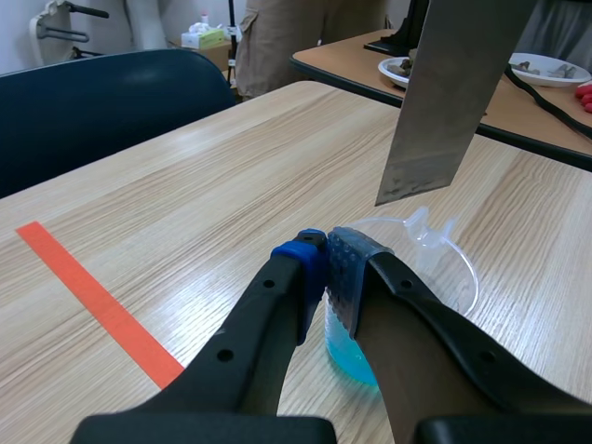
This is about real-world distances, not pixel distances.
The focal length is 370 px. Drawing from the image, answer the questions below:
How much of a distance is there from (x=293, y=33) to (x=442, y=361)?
0.985 meters

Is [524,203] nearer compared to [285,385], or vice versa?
[285,385]

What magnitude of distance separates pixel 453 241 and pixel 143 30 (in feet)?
7.436

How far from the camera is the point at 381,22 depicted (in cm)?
101.3

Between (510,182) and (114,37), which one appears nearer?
(510,182)

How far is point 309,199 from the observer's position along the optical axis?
415 millimetres

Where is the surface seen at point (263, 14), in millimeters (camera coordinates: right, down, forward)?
(-78, -504, 892)

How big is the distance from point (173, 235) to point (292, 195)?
0.139m

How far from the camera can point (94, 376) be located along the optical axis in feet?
0.818

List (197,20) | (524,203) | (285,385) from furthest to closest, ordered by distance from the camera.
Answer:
1. (197,20)
2. (524,203)
3. (285,385)

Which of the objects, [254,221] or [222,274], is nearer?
[222,274]

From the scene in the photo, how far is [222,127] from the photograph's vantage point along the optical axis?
0.547m

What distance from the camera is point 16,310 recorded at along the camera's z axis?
287mm

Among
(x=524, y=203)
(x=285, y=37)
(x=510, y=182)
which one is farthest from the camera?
(x=285, y=37)

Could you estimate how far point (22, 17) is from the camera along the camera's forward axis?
1703 mm

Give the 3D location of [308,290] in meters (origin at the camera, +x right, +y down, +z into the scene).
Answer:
(0.004, 0.021, 0.109)

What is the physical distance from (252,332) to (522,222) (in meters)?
0.413

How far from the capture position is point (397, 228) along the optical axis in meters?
0.258

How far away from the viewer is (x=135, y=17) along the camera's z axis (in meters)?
2.039

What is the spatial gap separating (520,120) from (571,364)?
0.450m

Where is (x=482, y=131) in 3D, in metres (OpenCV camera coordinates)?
(0.295, -0.143, 0.576)

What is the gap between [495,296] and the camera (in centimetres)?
31.6

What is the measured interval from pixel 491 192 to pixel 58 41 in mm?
2171
